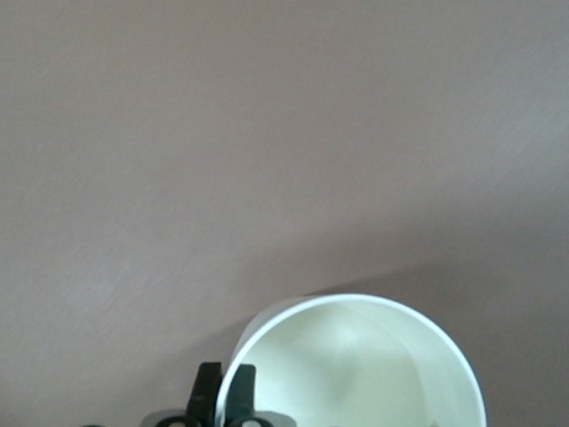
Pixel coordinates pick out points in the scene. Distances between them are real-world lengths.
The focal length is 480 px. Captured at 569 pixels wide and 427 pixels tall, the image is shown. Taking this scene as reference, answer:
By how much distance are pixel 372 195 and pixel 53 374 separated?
184 millimetres

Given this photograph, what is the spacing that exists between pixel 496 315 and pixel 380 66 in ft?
0.444

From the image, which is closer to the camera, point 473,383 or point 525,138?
point 473,383

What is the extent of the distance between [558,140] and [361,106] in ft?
0.319

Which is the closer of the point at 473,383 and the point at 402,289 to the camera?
the point at 473,383

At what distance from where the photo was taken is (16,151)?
246mm

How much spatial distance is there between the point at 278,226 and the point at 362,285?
50 millimetres

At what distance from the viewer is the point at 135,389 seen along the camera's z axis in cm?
23.2

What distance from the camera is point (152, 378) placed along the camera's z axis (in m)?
0.232

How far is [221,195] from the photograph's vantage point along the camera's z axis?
0.793 ft

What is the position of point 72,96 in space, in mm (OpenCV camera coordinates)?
(-113, -62, 249)

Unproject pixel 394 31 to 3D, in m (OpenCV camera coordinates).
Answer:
(0.056, -0.093, 0.250)

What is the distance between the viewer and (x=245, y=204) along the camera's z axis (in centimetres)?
24.1

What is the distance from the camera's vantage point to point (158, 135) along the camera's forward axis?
9.68 inches

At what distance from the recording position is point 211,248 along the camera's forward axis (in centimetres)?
23.9

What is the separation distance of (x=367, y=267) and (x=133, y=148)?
0.133m

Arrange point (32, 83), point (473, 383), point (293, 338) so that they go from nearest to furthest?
point (473, 383) → point (293, 338) → point (32, 83)

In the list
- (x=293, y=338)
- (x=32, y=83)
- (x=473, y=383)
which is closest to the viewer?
(x=473, y=383)

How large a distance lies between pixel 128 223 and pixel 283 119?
0.313ft

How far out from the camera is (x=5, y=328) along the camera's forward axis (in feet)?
0.774

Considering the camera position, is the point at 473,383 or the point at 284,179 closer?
the point at 473,383

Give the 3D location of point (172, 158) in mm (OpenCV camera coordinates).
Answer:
(-58, -28, 244)

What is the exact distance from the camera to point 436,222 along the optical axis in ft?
0.782
